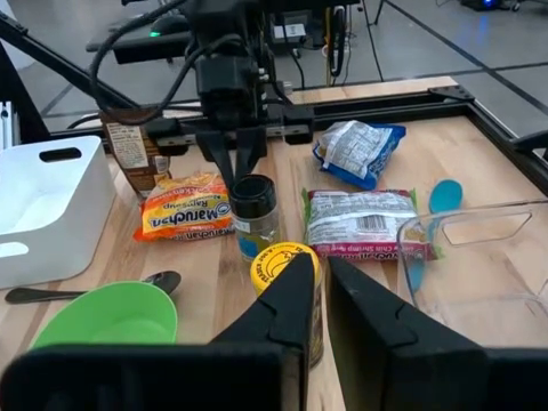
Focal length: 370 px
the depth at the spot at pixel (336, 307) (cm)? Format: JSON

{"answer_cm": 8.8}

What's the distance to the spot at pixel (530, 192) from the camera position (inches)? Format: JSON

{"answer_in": 18.0}

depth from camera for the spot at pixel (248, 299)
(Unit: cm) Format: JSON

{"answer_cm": 37.7}

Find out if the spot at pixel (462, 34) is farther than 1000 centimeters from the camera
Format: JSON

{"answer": false}

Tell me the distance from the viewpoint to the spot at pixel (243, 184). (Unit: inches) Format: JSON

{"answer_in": 13.7}

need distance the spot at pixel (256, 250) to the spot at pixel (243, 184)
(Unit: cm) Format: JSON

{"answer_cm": 6.8}

